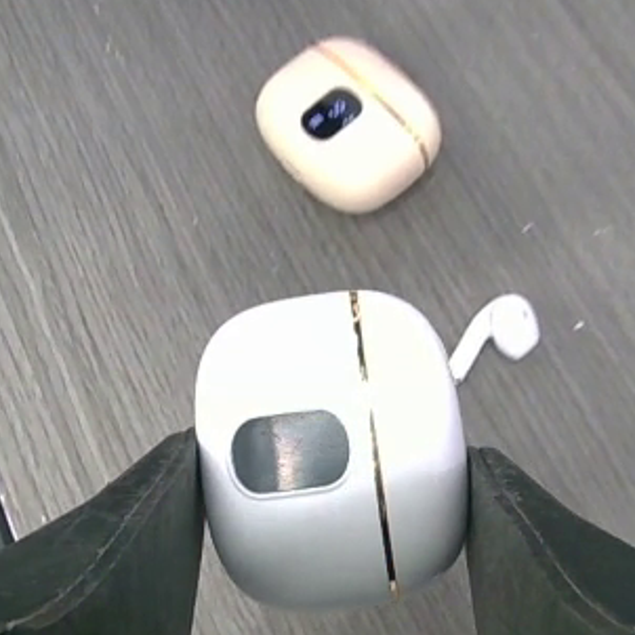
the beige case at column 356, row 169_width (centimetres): 5.3
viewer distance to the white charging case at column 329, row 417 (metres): 0.129
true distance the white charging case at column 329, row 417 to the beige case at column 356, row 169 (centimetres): 12.2
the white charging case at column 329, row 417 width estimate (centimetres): 4.2
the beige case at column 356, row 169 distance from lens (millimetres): 233
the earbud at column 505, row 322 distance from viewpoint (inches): 9.0
